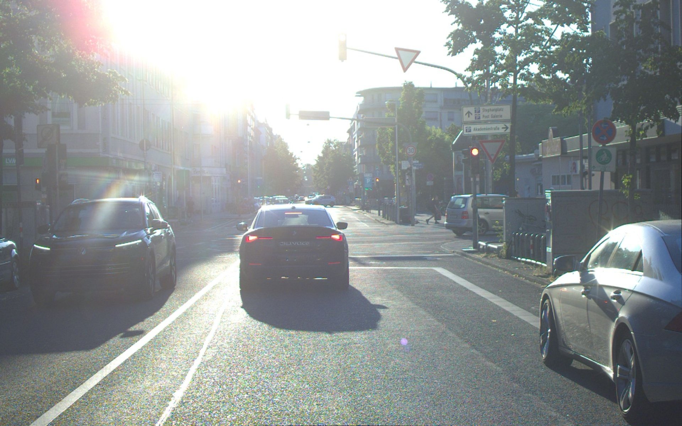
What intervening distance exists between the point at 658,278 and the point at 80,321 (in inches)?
373

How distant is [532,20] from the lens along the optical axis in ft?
102

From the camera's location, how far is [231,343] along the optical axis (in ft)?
42.2

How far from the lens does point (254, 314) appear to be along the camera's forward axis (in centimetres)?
1617

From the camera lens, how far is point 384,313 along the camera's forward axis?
1627 centimetres

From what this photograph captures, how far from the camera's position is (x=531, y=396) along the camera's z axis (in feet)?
32.1

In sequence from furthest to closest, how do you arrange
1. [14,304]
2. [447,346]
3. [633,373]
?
[14,304] > [447,346] > [633,373]

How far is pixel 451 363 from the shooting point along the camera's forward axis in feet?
37.4

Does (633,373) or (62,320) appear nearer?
(633,373)

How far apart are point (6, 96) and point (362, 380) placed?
18.9 metres

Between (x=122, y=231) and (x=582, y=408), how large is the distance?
1153cm

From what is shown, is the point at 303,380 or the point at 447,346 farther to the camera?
the point at 447,346

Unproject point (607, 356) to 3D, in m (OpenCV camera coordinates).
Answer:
(2.06, 1.13, 9.31)

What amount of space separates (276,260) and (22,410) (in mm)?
11109

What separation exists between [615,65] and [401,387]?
473 inches

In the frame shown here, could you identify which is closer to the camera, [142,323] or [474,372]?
[474,372]

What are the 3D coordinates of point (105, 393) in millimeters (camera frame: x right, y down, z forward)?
(-1838, 1444, 9583)

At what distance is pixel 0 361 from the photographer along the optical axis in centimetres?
1183

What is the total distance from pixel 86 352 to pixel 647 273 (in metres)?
6.18

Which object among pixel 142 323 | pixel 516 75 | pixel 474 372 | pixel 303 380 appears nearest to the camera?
pixel 303 380

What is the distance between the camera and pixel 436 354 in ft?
39.9

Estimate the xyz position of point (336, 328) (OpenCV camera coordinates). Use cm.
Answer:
(-2, 141, 1446)

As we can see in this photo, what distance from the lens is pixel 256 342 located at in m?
12.9
